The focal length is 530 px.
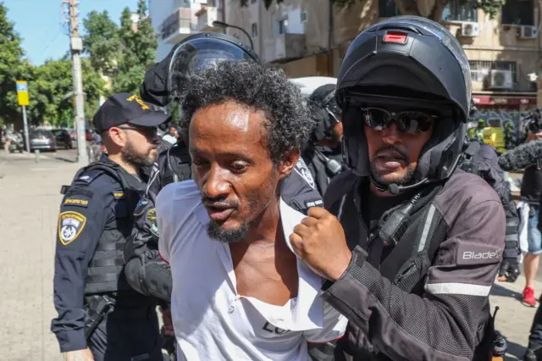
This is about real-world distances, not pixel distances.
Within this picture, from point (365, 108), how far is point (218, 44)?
1320mm

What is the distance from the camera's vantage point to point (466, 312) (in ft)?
4.53

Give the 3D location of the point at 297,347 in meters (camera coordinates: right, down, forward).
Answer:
(0.08, 0.48, 1.55)

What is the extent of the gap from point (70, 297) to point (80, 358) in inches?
12.0

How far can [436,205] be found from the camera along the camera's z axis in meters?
1.54

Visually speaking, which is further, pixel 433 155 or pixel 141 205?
pixel 141 205

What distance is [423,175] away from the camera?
5.39ft

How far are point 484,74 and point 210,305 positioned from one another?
23991 millimetres

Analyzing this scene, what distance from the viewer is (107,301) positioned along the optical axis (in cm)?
285

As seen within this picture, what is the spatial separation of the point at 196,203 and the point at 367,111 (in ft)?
2.10

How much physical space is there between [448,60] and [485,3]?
1608 cm

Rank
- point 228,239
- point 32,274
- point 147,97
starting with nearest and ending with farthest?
point 228,239
point 147,97
point 32,274

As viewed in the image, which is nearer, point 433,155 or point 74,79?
point 433,155

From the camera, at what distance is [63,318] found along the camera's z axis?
103 inches

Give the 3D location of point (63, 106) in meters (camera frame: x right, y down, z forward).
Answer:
(-16.32, -5.84, 42.03)

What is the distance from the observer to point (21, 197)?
46.9 ft

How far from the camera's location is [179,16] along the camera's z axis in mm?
34875

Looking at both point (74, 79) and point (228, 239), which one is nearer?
point (228, 239)

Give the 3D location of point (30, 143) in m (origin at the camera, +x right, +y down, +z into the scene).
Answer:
(-16.14, -2.48, 35.84)

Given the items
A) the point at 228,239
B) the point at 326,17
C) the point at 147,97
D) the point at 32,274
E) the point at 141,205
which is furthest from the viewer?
the point at 326,17

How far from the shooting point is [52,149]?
3709 centimetres

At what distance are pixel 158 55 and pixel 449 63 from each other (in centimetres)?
5005

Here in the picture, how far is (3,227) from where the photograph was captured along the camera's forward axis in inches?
402
